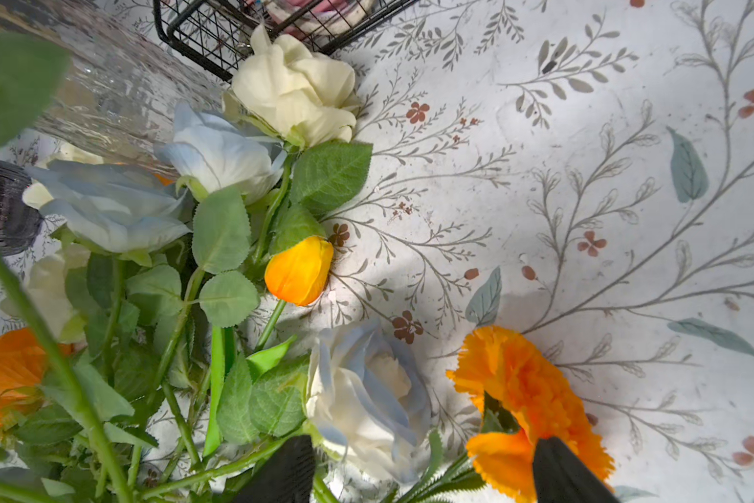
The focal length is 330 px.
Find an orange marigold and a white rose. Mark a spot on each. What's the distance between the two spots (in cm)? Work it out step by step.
Orange marigold: pixel (520, 381), depth ≈ 13.5 cm
White rose: pixel (367, 400), depth ≈ 15.1 cm
Offset in the image plane ≈ 6.7 cm
Depth offset = 15.1 − 13.5 = 1.6 cm
Total distance = √(offset in the image plane² + depth offset²) = √(6.7² + 1.6²) = 6.9 cm
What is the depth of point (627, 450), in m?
0.15
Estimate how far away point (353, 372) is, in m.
0.15
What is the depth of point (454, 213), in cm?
19.6
